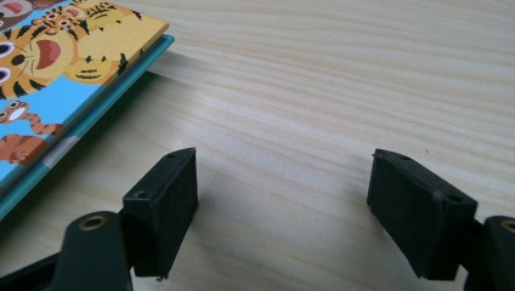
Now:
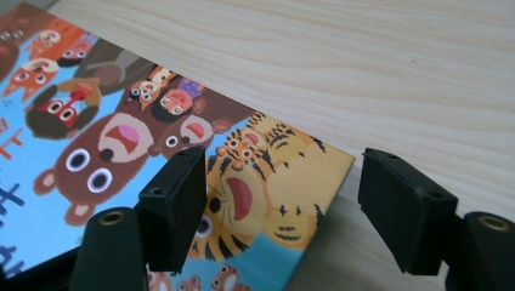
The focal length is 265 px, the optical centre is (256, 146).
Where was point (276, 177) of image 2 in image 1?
[89, 37]
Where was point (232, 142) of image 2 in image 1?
[51, 15]
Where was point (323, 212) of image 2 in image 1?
[127, 58]
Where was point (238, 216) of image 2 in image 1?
[41, 66]
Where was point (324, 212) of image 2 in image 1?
[129, 59]
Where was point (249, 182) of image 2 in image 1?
[60, 42]
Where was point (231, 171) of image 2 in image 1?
[43, 35]
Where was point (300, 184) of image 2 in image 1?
[111, 41]
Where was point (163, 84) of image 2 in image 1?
out of view
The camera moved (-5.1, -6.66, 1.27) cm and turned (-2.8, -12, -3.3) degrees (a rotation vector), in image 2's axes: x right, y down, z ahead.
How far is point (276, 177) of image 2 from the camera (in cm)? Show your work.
Same point in image 1: (89, 37)
Lens distortion: small
Without the rotation = (89, 37) rotated by (2.8, 12, 3.3) degrees = (162, 26)
Disparity in y = 26 - 177 = -151 px
Pixels from centre = 26 - 146 = -120 px
Depth = (focal length * move down - pixels from centre * move ahead) / disparity = (265 * (-6.66) - (-120) * 1.27) / (-151) = (-1764.9 - (-152.4)) / (-151) = -1612.5 / (-151) = 10.7 cm
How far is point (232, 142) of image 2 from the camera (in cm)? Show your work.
Same point in image 1: (51, 15)
Lens distortion: small
Without the rotation = (51, 15) rotated by (2.8, 12, 3.3) degrees = (132, 7)
Disparity in y = 7 - 142 = -135 px
Pixels from centre = 7 - 146 = -139 px
Depth = (focal length * move down - pixels from centre * move ahead) / disparity = (265 * (-6.66) - (-139) * 1.27) / (-135) = (-1764.9 - (-176.53)) / (-135) = -1588.37 / (-135) = 11.8 cm
